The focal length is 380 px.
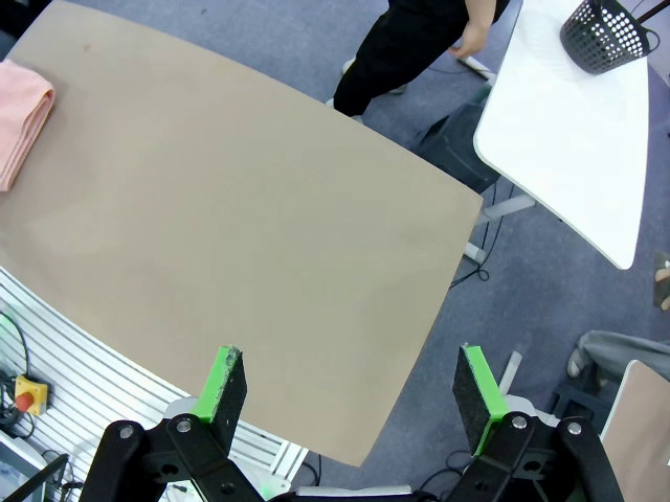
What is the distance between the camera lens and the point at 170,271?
0.628 m

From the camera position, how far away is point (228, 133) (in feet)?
2.192

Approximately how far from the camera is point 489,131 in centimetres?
78.4

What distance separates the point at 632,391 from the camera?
3.023ft

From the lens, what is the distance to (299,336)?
65.9 cm

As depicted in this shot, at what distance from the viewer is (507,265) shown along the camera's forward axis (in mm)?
1770

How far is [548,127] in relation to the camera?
82.3 centimetres

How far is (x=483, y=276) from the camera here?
1.742 m

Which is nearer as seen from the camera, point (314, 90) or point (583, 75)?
point (583, 75)

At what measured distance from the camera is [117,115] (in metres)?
0.630

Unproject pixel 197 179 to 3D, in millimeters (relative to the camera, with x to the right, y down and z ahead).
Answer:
(-254, -143, 651)

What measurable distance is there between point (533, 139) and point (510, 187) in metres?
1.094

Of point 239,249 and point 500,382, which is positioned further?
point 500,382

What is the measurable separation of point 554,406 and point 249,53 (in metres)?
2.432

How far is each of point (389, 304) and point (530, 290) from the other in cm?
141.8

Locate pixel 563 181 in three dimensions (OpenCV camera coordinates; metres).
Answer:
(0.566, -0.190, 0.813)

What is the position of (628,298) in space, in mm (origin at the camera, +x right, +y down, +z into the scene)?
(1884, 263, 1918)

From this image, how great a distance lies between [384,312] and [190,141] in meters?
0.485

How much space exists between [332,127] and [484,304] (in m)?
1.345

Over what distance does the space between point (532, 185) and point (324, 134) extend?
0.493m

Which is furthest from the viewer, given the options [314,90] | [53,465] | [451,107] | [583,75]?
[451,107]

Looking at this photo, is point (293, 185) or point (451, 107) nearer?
point (293, 185)

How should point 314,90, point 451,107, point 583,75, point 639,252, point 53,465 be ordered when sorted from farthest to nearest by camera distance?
point 639,252 → point 451,107 → point 314,90 → point 583,75 → point 53,465
